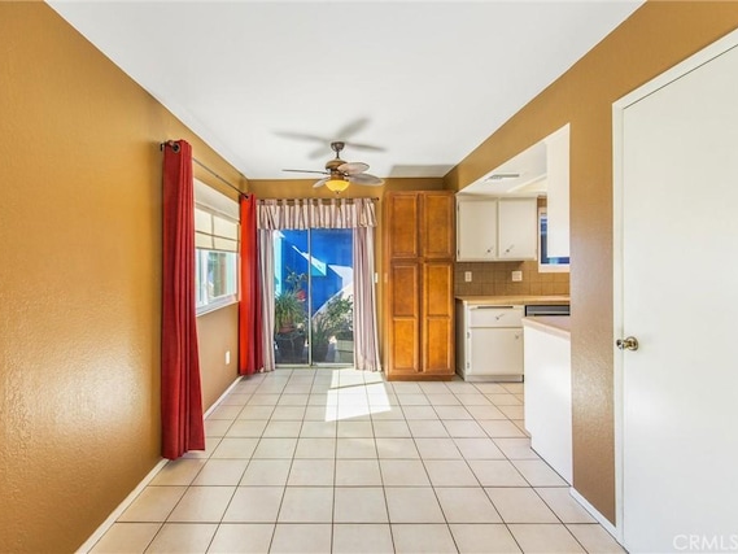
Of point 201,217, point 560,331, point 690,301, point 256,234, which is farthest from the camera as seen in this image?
point 256,234

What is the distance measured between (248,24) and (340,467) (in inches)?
98.5

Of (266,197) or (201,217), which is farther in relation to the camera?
(266,197)

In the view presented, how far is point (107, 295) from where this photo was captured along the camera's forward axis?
1.89 metres

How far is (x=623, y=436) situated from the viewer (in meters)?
1.63

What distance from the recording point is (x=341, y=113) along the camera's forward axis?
2628 mm

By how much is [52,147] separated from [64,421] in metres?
1.16

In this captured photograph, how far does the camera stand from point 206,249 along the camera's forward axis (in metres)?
3.22

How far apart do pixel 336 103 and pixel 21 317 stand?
201 centimetres

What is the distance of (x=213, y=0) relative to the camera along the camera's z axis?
1.51 meters

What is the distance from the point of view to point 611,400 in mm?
1692

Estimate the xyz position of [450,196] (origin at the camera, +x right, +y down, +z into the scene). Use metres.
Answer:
(0.94, -0.92, 4.13)

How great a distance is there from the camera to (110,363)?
75.5 inches

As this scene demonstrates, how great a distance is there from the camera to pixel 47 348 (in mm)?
1514

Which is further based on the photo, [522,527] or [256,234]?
[256,234]

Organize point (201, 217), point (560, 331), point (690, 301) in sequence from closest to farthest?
point (690, 301)
point (560, 331)
point (201, 217)

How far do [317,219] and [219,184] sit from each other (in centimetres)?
123

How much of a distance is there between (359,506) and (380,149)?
2904 mm

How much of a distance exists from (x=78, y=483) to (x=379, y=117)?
2736 mm

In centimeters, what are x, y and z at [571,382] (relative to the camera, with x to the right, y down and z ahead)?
(116, 60, 203)

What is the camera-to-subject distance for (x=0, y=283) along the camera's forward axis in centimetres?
132

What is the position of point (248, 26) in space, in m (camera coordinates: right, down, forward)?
(-0.55, -1.14, 1.67)
